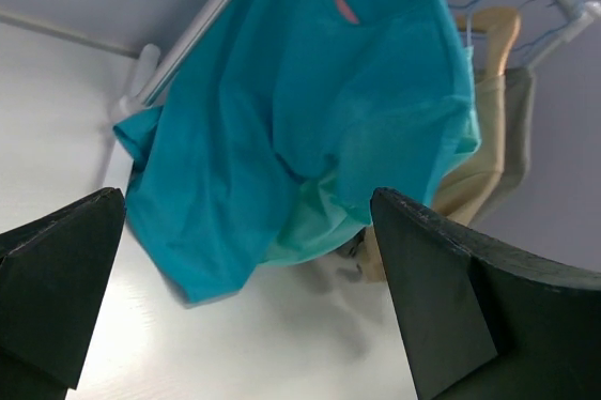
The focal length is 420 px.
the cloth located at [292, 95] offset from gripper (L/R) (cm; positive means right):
+4.8
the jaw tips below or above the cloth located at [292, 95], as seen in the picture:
below
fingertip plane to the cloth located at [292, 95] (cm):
33.8
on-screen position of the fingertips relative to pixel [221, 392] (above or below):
above
